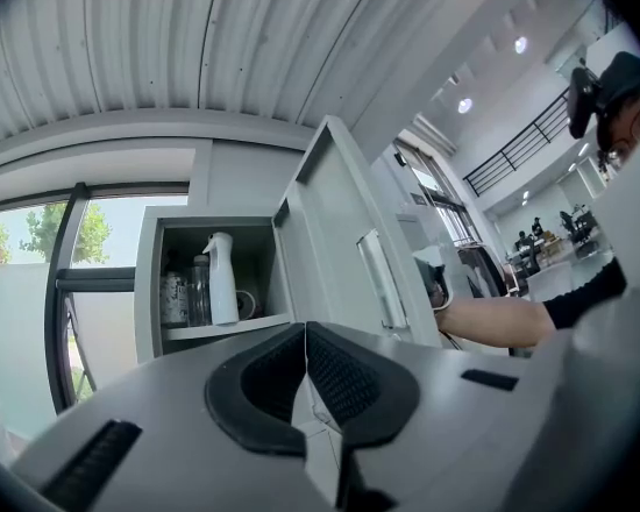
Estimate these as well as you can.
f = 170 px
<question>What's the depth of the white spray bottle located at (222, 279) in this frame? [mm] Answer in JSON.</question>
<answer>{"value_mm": 330}</answer>
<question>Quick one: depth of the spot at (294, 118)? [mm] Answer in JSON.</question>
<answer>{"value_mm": 1105}</answer>
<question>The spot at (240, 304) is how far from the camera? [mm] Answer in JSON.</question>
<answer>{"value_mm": 395}</answer>
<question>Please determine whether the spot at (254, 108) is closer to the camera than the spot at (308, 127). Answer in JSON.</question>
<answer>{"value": true}</answer>
